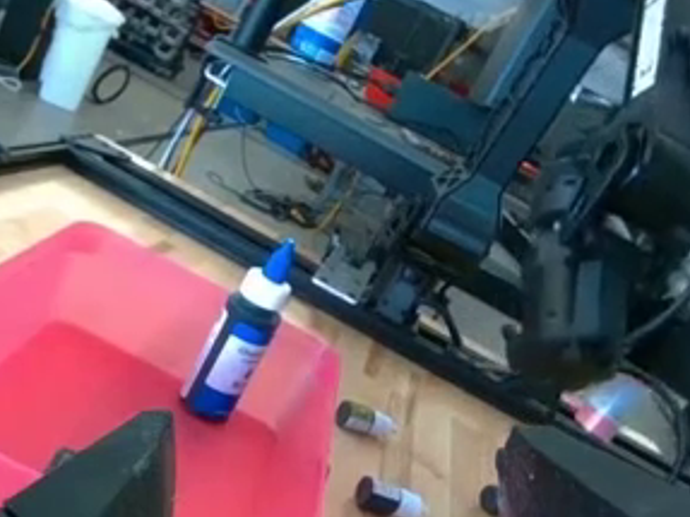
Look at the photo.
Checking: how far is point (145,299) from my camera right now? [millimetres] Leave out the unit. 453
Depth order question: does point (27,109) come after point (561,25) going away from the camera? Yes.
How far is point (8,99) from me, looking through this camera? [millimetres] Leave out the unit. 2858
Relative to the camera, is point (75,6) farther off than point (155,212)? Yes.
Does point (556,215) fall at a range of less than 970 mm from the camera? Yes.
How far apart are point (145,299) and point (561,25) in real space, point to point? [millimetres] Leave out the unit. 404
